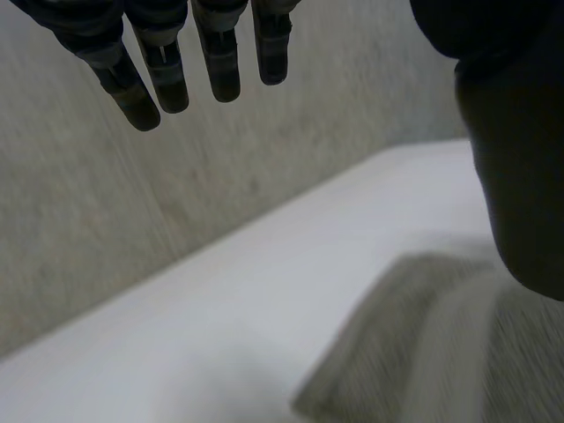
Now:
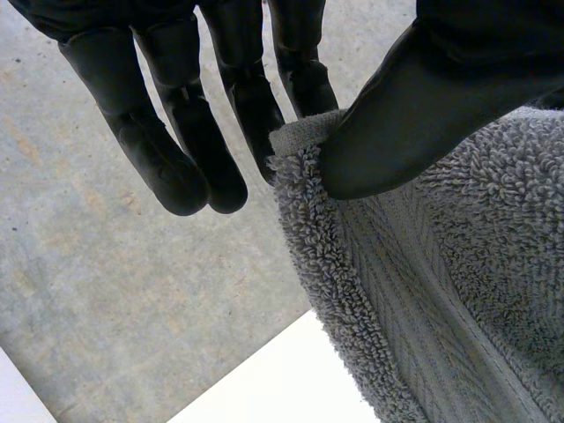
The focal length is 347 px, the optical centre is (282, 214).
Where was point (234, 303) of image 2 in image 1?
[51, 261]
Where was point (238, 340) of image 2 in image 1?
[49, 307]
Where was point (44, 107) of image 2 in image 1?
out of view
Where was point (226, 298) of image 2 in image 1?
[40, 254]
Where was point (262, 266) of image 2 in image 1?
[97, 221]
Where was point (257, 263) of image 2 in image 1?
[91, 216]
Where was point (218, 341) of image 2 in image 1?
[20, 306]
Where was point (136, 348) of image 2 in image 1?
out of view
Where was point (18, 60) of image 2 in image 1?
out of view
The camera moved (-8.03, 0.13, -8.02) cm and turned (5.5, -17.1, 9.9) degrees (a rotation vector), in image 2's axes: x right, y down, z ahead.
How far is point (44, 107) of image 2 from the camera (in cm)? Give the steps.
Same point in image 1: out of view, so can't triangulate
Estimated depth ≈ 66.8 cm
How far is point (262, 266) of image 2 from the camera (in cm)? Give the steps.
Same point in image 1: (97, 221)
Lens distortion: small
With the camera's turn undone = (97, 221) rotated by (-5.5, 17.1, -9.9) degrees = (219, 273)
Parallax in x = 219 − 262 = -43 px
Pixels from centre = 219 − 282 = -63 px
Depth = (focal length × move right − pixels from centre × move ahead) ÷ parallax = (347 × (-8.03) − (-63) × (-8.02)) ÷ (-43) = (-2786.41 − 505.26) ÷ (-43) = -3291.67 ÷ (-43) = 76.6 cm
